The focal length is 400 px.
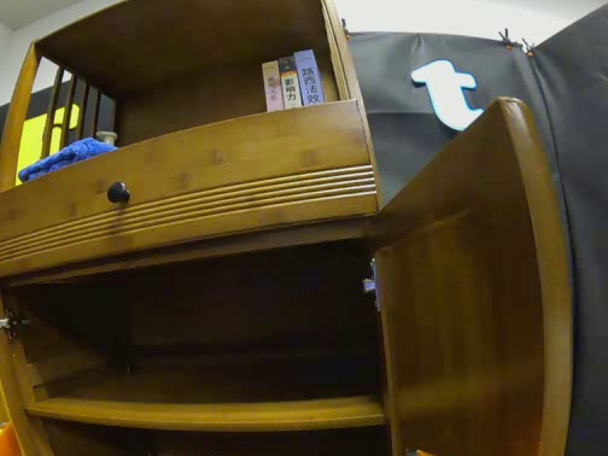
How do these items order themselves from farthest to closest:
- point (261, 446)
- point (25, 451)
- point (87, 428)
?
point (261, 446) → point (87, 428) → point (25, 451)

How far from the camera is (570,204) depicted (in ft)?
2.992

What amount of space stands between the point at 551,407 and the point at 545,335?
0.027m

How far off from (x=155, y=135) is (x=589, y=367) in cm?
131.3

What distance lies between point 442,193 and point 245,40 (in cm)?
75.1

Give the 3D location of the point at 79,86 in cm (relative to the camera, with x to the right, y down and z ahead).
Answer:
(-51.9, -40.3, 74.7)

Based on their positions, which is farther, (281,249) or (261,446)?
(261,446)

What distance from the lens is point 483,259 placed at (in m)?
0.138

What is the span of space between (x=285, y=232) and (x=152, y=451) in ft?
2.487

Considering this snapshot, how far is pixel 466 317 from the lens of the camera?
6.24 inches

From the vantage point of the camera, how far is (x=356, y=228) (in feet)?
1.297

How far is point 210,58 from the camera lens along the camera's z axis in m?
0.793

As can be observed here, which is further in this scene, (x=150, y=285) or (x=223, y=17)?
(x=150, y=285)

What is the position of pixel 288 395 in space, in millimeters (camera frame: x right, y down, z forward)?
(-21, 256, 476)

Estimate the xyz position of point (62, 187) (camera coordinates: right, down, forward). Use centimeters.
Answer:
(-32.4, -7.5, 44.8)

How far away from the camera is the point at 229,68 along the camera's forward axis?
2.778ft

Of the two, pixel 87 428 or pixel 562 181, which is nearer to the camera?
pixel 87 428

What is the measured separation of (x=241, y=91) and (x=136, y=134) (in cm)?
27.4

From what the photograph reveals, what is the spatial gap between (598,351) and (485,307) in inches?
39.33

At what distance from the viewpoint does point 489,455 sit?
0.124m

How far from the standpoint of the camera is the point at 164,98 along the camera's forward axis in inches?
33.91

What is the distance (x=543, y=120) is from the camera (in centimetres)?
96.8

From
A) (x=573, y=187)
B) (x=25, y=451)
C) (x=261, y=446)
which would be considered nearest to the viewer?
(x=25, y=451)
